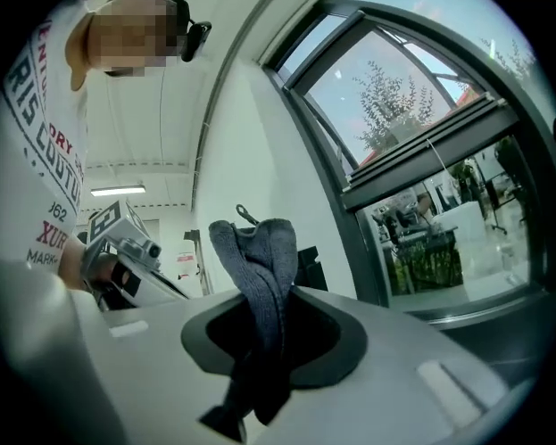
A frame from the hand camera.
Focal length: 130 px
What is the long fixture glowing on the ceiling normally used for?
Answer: Lighting the room
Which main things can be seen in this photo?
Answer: A dark cloth, a white table, a person in a printed white shirt, a handheld device and large windows are in view.
Give an estimate of the distance between the grey cloth at pixel (262, 261) and the surface at (221, 149). A rough figure will do.
Answer: approximately 1.1 metres
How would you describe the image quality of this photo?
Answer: It is a wide-angle, distorted view with dark corners, and it looks somewhat soft.
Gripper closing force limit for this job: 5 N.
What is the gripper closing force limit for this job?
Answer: 5 N
